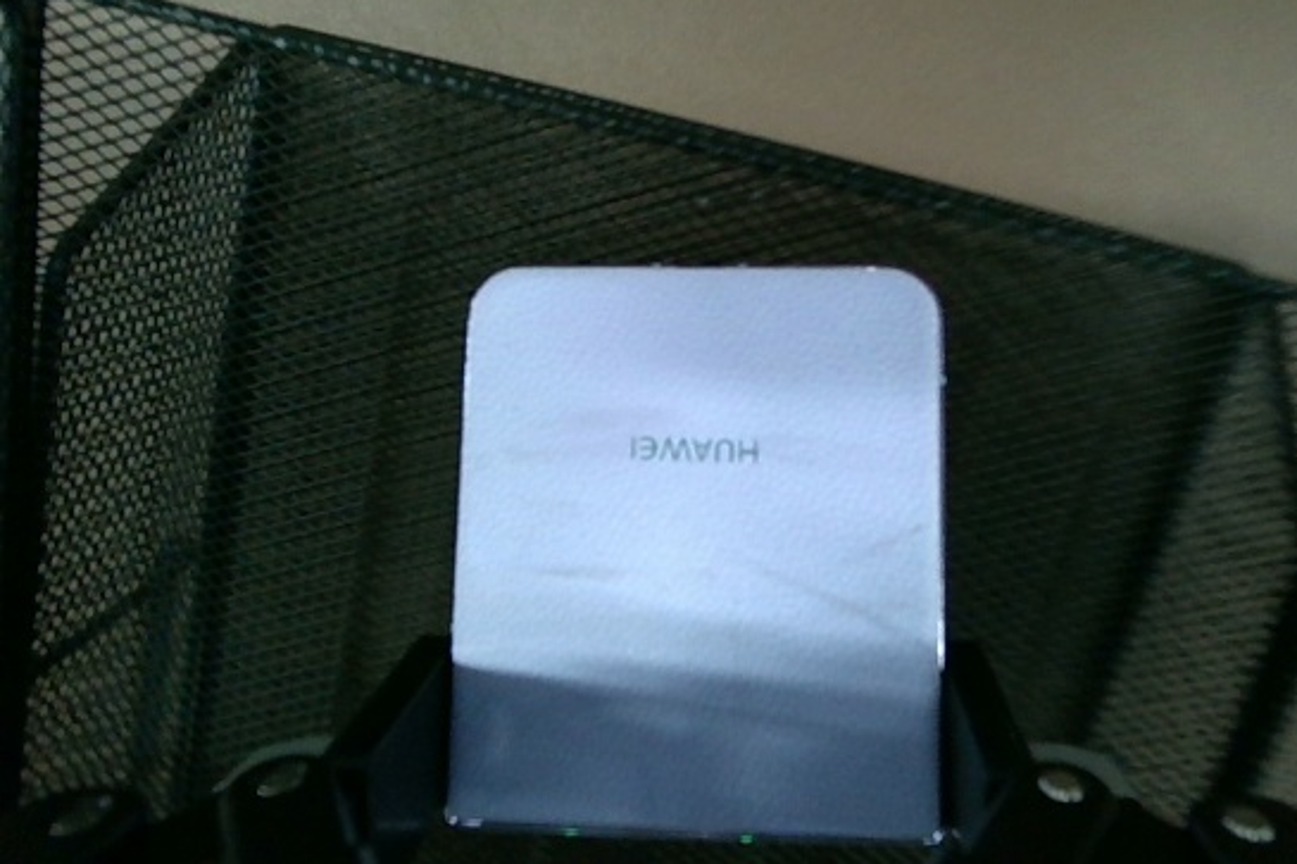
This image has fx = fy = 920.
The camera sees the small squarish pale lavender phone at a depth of 0.146 m.
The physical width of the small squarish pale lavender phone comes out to 0.077 m.
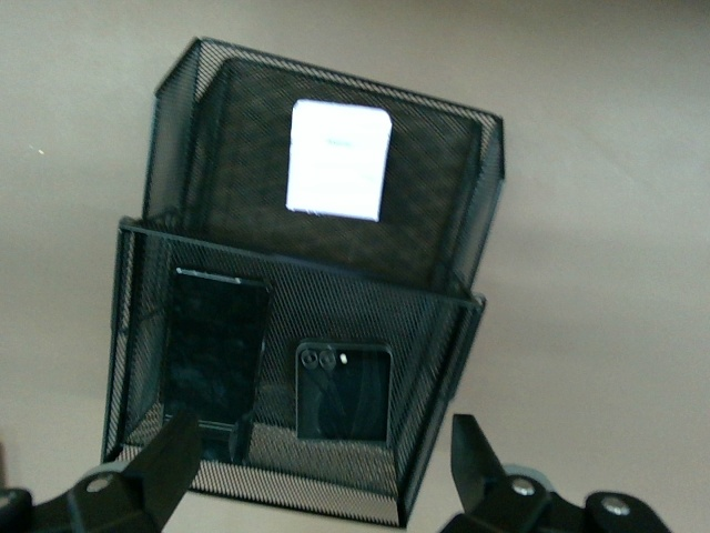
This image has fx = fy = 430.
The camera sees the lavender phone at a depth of 0.335 m.
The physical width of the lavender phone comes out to 0.074 m.
